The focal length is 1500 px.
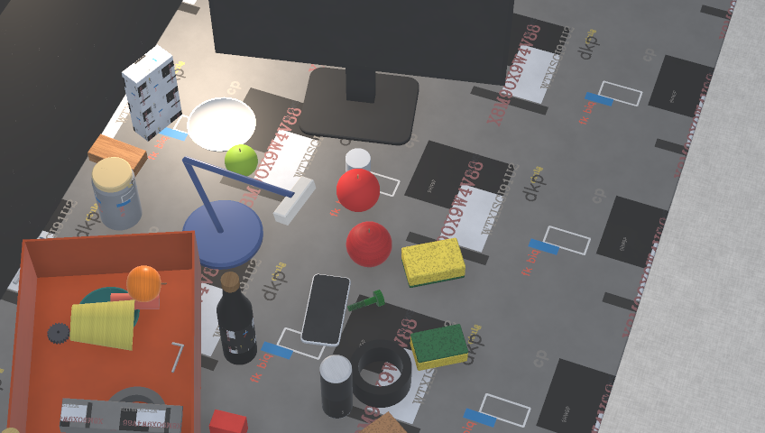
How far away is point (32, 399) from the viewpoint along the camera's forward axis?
2.567m

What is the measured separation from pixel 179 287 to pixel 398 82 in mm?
620

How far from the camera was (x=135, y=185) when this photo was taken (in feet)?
8.899

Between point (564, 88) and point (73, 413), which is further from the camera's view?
point (564, 88)

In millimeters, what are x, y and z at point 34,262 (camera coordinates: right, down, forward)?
(-620, 81, 2666)

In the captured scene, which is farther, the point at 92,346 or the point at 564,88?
the point at 564,88

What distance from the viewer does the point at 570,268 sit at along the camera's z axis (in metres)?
2.729

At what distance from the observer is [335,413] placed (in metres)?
2.532

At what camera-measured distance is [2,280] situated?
123.11 inches

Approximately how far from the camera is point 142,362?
2.609 m

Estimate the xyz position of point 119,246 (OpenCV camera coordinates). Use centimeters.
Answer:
(-46.5, 5.3, 264.5)

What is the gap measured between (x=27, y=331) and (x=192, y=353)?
32.0 centimetres

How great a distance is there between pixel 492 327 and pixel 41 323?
2.627ft

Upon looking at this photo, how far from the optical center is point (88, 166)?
285.6cm

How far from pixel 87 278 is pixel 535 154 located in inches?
34.48

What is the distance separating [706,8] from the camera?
309.8cm

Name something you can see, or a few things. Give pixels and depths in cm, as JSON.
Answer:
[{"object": "bottle", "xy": [235, 322], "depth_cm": 249.5}, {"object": "cylinder", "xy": [357, 160], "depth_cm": 282.2}]
